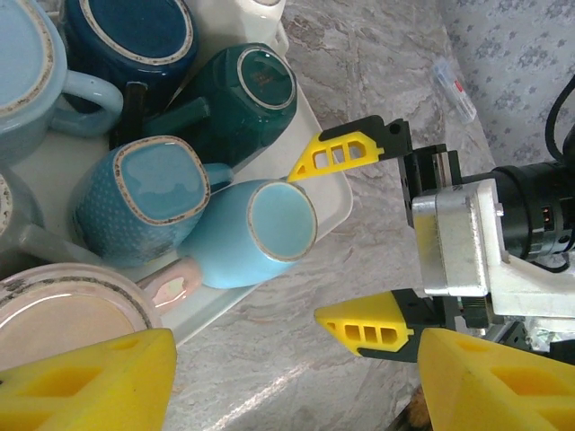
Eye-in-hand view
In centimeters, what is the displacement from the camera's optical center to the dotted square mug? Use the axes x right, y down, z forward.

(-7.7, -0.5, 18.9)

